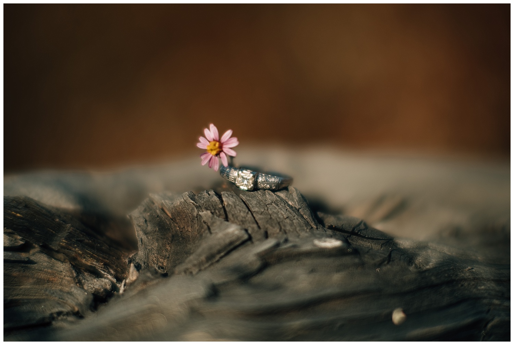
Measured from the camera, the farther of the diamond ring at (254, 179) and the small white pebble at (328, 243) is the diamond ring.
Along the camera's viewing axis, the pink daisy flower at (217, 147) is 125 mm out.
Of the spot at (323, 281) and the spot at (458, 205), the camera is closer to the spot at (323, 281).
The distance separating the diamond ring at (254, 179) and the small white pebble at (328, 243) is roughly 32 mm.
